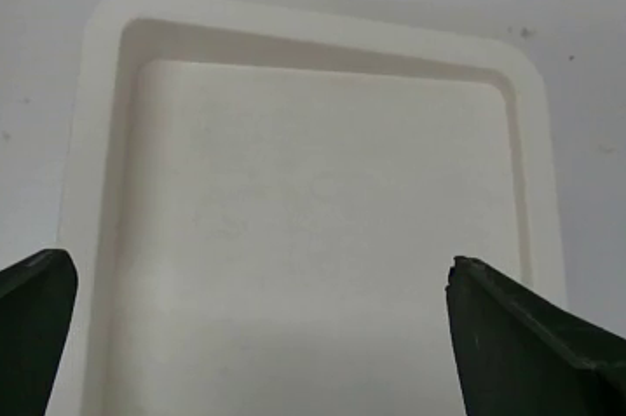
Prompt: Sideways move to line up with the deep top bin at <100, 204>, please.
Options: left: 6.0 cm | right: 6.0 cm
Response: left: 6.0 cm

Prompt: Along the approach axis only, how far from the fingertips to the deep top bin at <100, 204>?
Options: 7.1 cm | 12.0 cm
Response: 7.1 cm

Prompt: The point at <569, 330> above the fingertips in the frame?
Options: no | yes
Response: no

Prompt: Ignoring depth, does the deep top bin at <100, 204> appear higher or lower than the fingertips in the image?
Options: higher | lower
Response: higher

